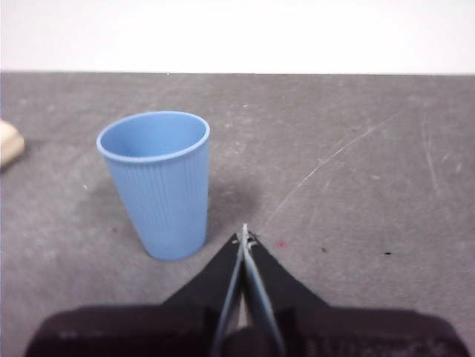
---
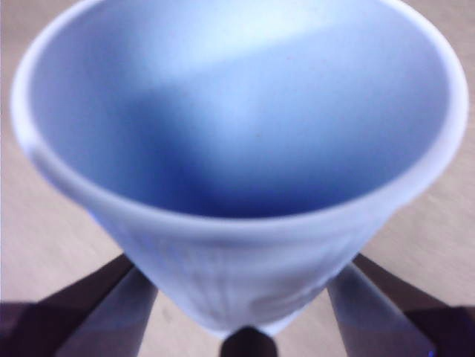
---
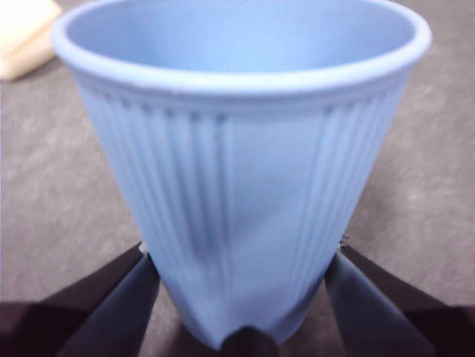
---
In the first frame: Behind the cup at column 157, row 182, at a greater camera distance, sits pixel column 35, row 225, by 100 millimeters.
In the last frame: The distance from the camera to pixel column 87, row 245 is 175 millimeters.
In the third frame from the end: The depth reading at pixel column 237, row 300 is 109 millimeters.
